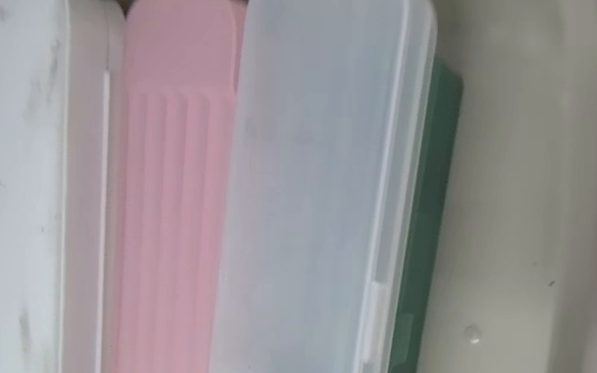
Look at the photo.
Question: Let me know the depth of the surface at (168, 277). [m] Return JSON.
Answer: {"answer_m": 0.236}

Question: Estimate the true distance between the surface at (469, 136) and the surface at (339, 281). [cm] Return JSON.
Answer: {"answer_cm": 7.1}

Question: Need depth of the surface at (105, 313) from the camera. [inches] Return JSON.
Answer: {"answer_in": 10.5}

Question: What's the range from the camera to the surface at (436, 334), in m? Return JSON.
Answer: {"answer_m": 0.186}

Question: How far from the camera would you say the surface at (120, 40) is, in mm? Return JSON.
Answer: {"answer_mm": 271}

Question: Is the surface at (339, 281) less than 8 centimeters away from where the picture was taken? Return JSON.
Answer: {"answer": false}

